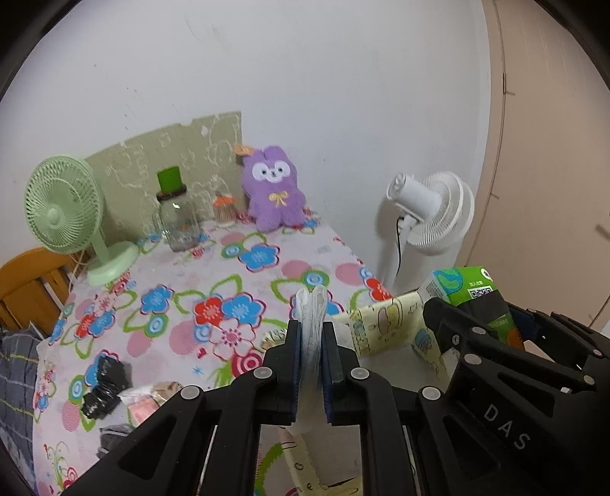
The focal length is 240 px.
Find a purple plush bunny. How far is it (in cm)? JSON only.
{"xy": [270, 176], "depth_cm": 50.3}
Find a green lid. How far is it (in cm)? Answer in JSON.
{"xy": [170, 181], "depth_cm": 39.9}
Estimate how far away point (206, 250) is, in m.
0.479
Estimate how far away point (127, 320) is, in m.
0.317
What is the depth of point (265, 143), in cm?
54.7
